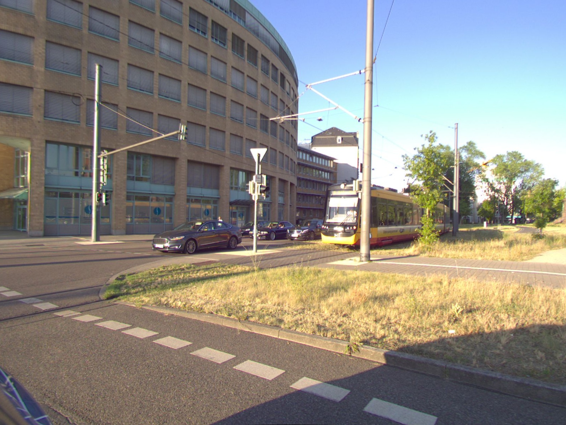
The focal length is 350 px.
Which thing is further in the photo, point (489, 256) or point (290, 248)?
point (290, 248)

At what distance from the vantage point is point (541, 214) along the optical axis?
1043 inches

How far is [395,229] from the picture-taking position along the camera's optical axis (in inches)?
819

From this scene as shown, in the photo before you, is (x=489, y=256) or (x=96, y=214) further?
(x=96, y=214)

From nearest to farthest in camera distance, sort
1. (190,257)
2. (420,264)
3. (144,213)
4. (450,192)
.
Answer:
(420,264), (190,257), (450,192), (144,213)

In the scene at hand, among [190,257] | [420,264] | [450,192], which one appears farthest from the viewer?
[450,192]

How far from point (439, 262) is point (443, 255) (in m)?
2.85

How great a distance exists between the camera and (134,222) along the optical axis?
99.7 feet

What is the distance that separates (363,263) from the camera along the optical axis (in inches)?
444

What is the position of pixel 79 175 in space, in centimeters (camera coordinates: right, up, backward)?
(-1787, 316, -3139)

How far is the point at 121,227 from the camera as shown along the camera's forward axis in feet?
95.0

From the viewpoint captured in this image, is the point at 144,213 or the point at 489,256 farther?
the point at 144,213

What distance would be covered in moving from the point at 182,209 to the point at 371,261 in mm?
24308

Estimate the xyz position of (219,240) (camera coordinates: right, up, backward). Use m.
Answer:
(-2.96, -1.26, -16.63)

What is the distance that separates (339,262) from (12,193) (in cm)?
3308

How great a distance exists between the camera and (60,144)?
26.8 metres

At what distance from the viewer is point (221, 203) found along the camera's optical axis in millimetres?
37194

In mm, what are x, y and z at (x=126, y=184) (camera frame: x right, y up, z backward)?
(-12849, 2263, -29375)

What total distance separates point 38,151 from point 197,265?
21546 mm

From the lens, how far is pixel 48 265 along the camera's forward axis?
35.0 feet

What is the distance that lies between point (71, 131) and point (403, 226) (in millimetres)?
24750

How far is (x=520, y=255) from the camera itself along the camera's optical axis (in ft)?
45.6

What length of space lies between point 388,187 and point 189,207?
2002 centimetres
